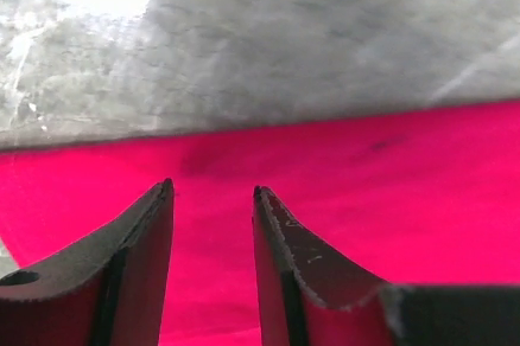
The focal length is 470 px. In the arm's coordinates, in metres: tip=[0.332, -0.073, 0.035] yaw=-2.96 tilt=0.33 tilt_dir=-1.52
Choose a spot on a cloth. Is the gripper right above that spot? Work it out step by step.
Cloth: pixel (484, 194)
Going straight down, the gripper lands at: (212, 148)
Error right in the image: about 0.108 m
Error up in the image: about -0.022 m
Image right, in the arm's axes = (cos(yaw), sin(yaw)) = (cos(-2.96), sin(-2.96)) = (-0.984, -0.181)
Image up, in the arm's axes = (-sin(yaw), cos(yaw)) = (0.181, -0.984)
Move = error right * image right + error up * image up = 0.108 * (-0.984, -0.181) + (-0.022) * (0.181, -0.984) = (-0.110, 0.002) m
Target = tip + move = (0.332, -0.073) + (-0.110, 0.002) = (0.222, -0.071) m
Distance to move = sqrt((-0.110)^2 + 0.002^2) = 0.110 m
Lined up (within 0.02 m)? 0.110 >= 0.02, so no
